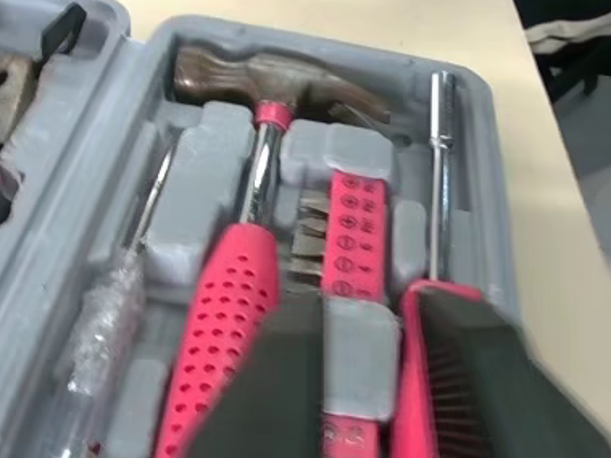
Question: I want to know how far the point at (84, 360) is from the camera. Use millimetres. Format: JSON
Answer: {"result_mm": 137}

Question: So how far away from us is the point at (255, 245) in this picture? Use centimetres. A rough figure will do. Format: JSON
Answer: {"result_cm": 16}

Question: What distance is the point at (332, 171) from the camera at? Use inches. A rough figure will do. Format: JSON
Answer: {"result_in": 7}

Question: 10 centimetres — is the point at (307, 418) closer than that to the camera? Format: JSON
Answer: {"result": true}

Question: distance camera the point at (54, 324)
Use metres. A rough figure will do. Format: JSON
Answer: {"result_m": 0.14}

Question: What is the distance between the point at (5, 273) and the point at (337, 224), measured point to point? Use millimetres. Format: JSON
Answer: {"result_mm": 81}

